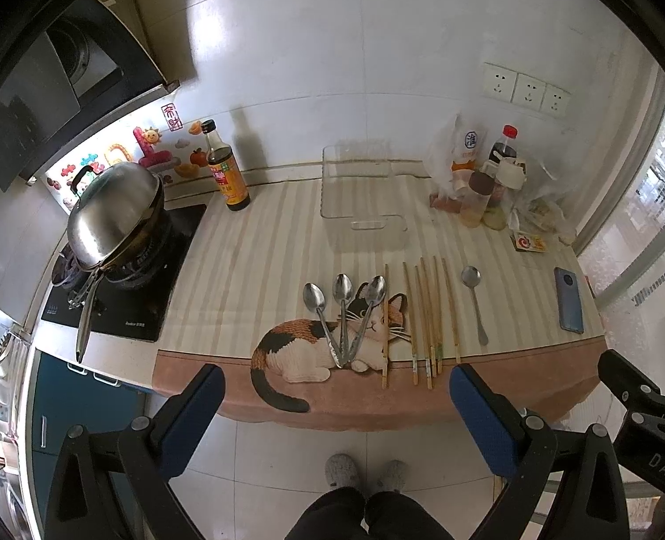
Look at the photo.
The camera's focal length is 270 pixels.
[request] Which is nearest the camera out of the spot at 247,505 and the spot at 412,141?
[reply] spot at 412,141
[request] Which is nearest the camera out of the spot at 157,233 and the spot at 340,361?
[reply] spot at 340,361
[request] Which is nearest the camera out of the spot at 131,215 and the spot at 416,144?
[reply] spot at 131,215
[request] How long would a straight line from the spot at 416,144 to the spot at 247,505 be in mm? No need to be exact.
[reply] 1462
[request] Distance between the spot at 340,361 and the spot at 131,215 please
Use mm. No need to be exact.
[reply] 500
